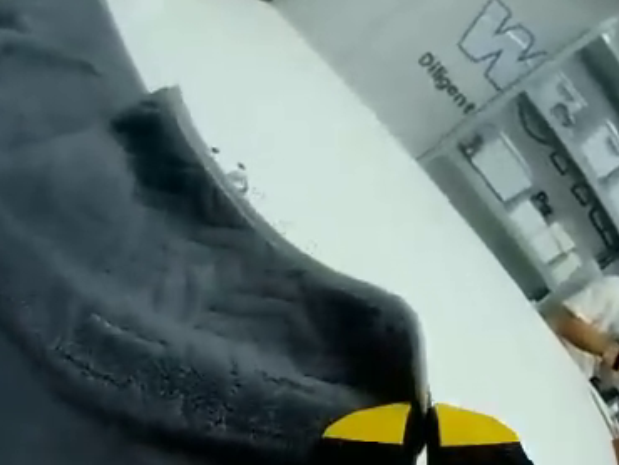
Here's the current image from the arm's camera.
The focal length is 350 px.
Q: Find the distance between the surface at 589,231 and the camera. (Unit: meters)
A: 2.07
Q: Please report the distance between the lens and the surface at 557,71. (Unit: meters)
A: 1.46
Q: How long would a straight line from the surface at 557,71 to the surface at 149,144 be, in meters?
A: 2.09
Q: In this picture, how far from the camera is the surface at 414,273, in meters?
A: 0.45
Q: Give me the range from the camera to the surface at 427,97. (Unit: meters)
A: 2.30
